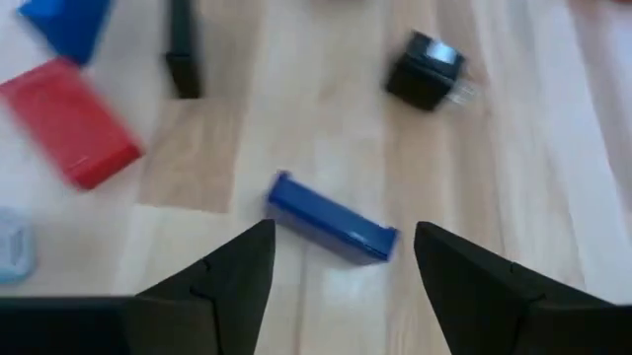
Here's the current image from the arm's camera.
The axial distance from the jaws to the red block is 2.0 in.
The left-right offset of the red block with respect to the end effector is 4.7 in to the left.
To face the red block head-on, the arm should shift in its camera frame up.
